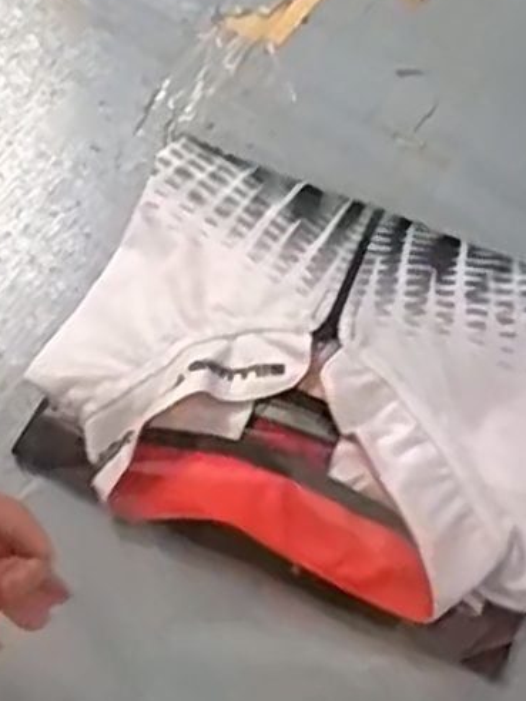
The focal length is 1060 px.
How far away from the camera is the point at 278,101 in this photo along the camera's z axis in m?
0.57

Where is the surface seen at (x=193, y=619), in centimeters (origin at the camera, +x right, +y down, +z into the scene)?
(-2.9, 10.8, 44.2)

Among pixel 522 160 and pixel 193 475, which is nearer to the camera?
pixel 193 475

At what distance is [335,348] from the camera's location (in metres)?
0.47

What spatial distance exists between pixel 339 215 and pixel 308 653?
0.19 meters

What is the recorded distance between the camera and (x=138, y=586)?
17.54 inches

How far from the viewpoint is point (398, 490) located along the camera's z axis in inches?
17.42

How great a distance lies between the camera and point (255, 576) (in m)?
0.45

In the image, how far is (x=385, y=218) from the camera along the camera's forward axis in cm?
49.6

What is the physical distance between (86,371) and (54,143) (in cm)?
15.5

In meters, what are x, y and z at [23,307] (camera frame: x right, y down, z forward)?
(-0.118, -0.021, 0.514)

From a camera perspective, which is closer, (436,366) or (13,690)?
(13,690)

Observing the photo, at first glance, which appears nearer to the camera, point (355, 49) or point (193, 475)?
point (193, 475)

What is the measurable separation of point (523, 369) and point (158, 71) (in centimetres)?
26.2

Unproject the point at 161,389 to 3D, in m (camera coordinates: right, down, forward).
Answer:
(-0.044, 0.017, 0.460)

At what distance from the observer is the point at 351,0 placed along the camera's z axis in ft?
2.01

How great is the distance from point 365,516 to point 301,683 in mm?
70

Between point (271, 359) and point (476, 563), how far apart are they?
0.12 meters

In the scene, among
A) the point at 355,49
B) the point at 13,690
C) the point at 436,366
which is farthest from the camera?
the point at 355,49

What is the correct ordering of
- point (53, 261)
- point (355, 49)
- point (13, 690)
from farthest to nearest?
point (355, 49)
point (53, 261)
point (13, 690)

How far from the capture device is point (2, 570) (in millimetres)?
369

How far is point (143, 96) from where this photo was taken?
1.880ft

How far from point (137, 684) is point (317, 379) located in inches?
5.65
